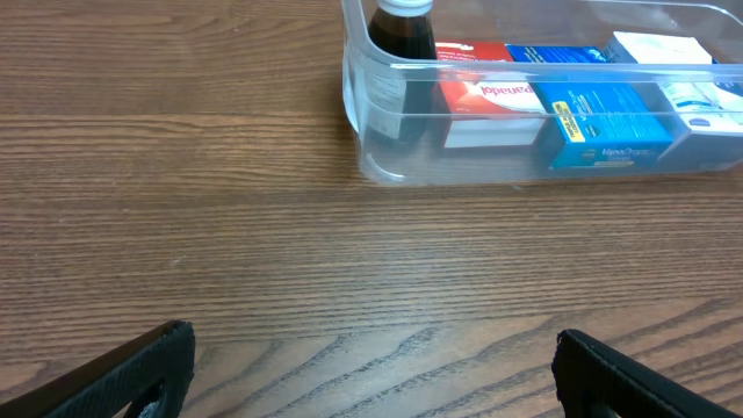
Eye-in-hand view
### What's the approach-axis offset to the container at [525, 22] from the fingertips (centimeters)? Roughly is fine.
I'd say 26 centimeters.

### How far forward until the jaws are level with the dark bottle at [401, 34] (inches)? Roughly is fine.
About 6 inches.

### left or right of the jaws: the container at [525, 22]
The answer is right.

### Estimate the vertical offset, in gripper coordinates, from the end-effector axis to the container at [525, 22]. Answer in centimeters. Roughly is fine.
Move the gripper 7 centimeters up.

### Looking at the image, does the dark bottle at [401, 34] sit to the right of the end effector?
yes

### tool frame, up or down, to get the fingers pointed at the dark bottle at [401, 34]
Go up.

